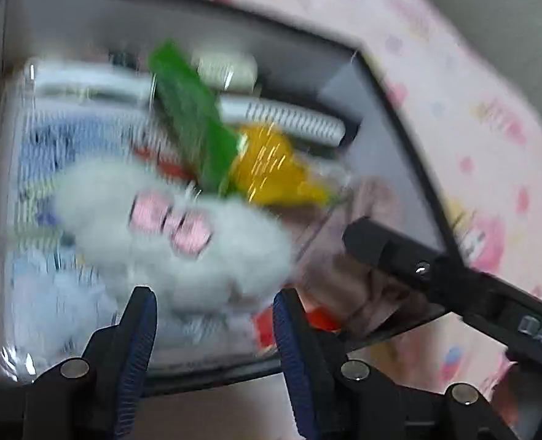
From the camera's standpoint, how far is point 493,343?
1.179 feet

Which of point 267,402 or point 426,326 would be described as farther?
point 426,326

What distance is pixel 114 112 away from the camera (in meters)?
0.230

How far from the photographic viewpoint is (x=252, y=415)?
239 mm

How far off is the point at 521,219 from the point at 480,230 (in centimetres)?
8.1

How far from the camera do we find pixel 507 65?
64.7cm

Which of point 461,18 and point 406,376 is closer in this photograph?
point 406,376

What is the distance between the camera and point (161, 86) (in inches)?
9.11

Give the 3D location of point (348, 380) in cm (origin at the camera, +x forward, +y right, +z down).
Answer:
(8.0, 1.9, 3.6)

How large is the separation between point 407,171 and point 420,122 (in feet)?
0.536

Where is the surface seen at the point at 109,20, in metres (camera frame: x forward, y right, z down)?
(0.212, -0.104, -0.135)

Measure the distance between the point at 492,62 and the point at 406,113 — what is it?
453 millimetres

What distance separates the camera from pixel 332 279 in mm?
226

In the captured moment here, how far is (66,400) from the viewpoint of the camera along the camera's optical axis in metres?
0.063

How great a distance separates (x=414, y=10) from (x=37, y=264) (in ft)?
2.225

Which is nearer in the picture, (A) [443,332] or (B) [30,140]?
(B) [30,140]

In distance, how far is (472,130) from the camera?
440 mm

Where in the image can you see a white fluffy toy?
[177,232]
